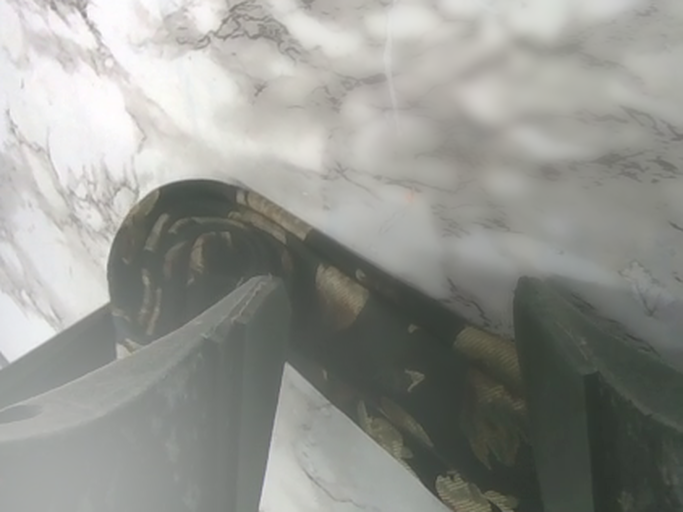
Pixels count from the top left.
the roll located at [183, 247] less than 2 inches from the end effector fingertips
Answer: No
